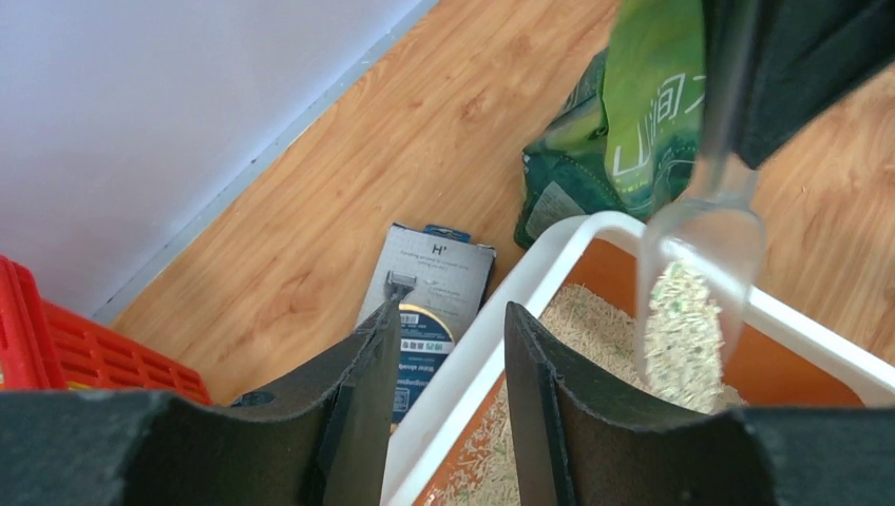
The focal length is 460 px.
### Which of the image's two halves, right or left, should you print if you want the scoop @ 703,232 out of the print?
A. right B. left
B.

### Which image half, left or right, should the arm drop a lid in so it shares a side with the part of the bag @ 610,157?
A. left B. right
B.

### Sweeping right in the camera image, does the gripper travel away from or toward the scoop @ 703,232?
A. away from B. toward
B.

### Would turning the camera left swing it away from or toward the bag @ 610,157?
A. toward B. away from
B.

